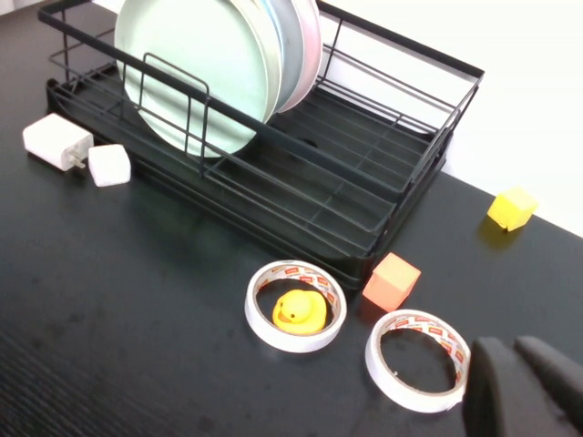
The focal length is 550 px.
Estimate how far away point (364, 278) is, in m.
0.560
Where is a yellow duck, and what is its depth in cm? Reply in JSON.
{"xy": [301, 309], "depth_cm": 48.1}
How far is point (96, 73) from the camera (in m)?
0.700
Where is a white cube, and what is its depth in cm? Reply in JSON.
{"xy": [110, 167], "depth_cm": 57.6}
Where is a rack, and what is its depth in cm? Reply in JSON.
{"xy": [347, 211], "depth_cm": 63.5}
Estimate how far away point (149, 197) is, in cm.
58.6
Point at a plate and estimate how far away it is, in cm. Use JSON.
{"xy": [221, 41], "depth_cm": 57.8}
